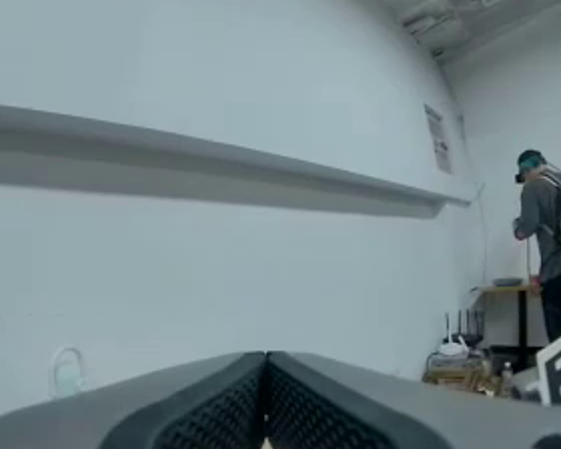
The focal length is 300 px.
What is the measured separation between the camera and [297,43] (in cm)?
119.7

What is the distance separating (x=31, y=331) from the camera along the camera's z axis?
61.0cm

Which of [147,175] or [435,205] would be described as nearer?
[147,175]

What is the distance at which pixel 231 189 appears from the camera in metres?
1.051

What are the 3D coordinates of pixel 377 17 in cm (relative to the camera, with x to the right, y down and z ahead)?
(72.2, -147.4, 184.8)

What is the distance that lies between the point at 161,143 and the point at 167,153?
7.8cm

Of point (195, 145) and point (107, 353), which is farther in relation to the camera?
point (195, 145)

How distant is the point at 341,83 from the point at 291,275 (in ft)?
3.074

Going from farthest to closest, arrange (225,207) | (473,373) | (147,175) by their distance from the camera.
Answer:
(473,373)
(225,207)
(147,175)

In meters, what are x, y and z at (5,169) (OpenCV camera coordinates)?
(-0.718, -0.133, 0.604)

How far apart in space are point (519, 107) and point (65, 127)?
311.1 cm

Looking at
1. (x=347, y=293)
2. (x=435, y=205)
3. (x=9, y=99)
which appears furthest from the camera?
(x=435, y=205)

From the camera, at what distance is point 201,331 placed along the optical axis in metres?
0.914

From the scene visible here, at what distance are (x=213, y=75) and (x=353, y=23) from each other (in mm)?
1205

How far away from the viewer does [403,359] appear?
1.626 metres

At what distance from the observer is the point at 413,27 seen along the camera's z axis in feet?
7.049

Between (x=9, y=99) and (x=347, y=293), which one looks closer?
(x=9, y=99)

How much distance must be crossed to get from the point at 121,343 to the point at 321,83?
125.6cm

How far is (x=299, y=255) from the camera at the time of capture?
121.6 cm

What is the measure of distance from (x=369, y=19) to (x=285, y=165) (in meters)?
1.436

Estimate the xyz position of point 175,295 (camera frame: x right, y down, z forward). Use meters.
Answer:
(-0.316, 0.219, 0.876)

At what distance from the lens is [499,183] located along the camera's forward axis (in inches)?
89.95

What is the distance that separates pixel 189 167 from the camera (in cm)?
95.9
